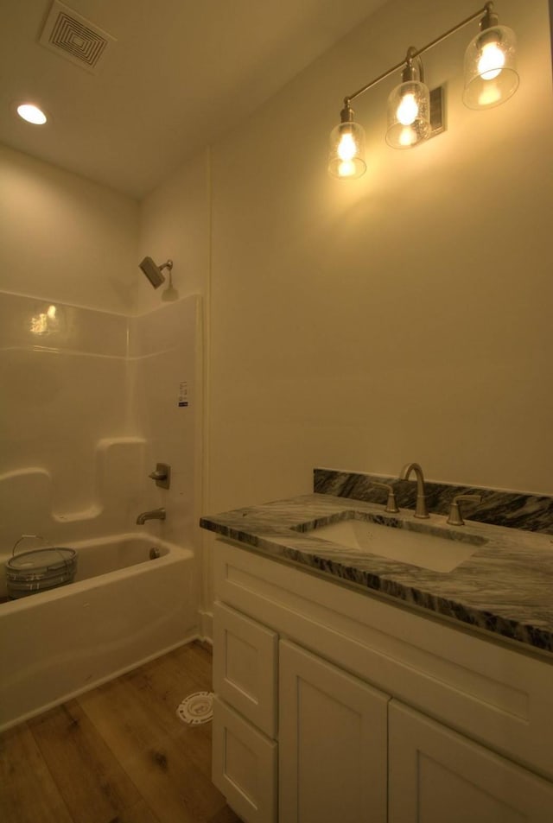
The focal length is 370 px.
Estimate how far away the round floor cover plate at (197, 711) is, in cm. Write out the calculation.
Opposite edges: (176, 709), (213, 709)
Actual size ≈ 14.5 cm
Size in the image = 213 - 176 = 37 px
Distance from the camera = focal length · actual size / size in the image = 370 · 14.5 / 37 = 145.0 cm
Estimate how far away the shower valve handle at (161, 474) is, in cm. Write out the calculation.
Opposite edges: (160, 463), (160, 488)
Actual size ≈ 14.9 cm
Size in the image = 488 - 463 = 25 px
Distance from the camera = focal length · actual size / size in the image = 370 · 14.9 / 25 = 220.5 cm
